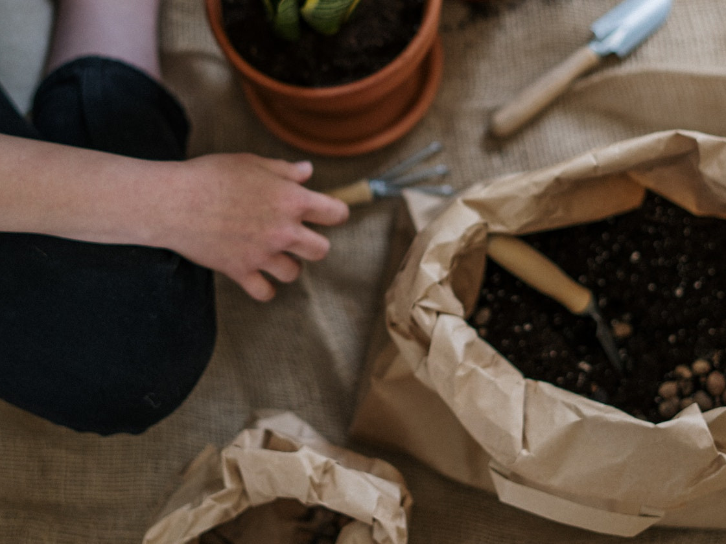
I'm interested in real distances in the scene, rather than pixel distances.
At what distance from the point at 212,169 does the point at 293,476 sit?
0.29 m

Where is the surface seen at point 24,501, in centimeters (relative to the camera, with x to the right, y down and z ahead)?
(-37, 25, 73)

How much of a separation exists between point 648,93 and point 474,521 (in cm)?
52

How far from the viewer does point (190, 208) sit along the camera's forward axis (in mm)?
611

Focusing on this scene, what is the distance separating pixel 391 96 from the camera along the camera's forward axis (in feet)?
2.48

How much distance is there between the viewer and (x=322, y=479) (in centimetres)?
60

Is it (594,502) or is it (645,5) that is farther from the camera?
(645,5)

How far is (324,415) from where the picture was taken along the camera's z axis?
2.51ft

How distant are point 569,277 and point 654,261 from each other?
95mm

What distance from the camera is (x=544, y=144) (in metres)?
0.80

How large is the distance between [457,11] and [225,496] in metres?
0.63

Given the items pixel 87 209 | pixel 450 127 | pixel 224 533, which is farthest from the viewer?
pixel 450 127

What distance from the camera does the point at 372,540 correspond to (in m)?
0.61

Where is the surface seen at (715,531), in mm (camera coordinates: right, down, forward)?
(341, 251, 638)

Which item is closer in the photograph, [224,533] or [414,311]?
[414,311]

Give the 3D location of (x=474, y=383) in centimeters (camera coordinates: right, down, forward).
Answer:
(9, 9, 55)

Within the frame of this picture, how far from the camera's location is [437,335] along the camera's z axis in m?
0.56

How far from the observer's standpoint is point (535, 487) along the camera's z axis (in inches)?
23.0

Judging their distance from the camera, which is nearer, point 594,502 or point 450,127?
point 594,502

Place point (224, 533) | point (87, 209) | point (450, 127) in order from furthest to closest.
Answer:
1. point (450, 127)
2. point (224, 533)
3. point (87, 209)

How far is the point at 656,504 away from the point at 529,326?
213mm

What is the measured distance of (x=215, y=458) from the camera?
66 centimetres

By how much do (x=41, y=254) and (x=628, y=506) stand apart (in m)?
0.56
